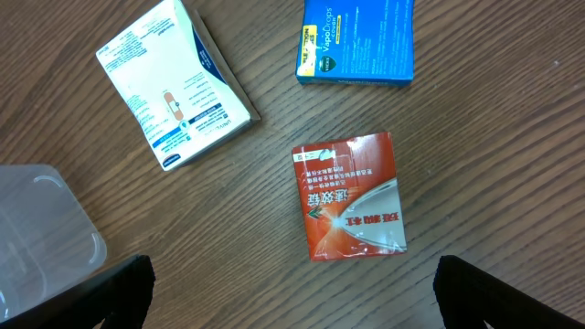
**Question:** Which way is the blue box at pixel [356, 48] from the hand, and how far along each of the hand's axes in centimeters? Don't use digits.
**Answer:** Five centimetres to the right, six centimetres up, fifteen centimetres forward.

**Question:** Where is the red box at pixel [344, 168] left-right relative to the gripper fingers, and how far in centimeters? Don't use digits.
**Answer:** Four centimetres to the right.

**Question:** How much farther forward along the gripper's pointing direction is the red box at pixel [344, 168] than the fingertips in centimeters? Don't use digits.
**Answer:** Twelve centimetres.

